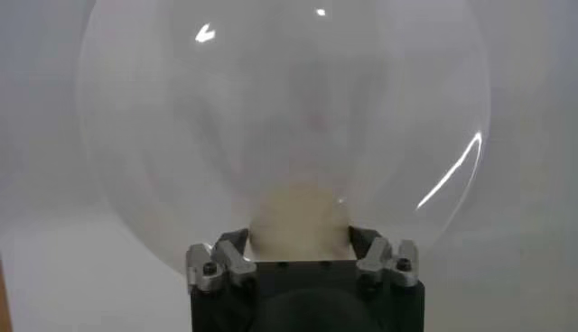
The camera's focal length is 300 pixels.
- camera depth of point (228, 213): 24 centimeters
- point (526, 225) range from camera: 26 centimeters
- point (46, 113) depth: 24 centimeters
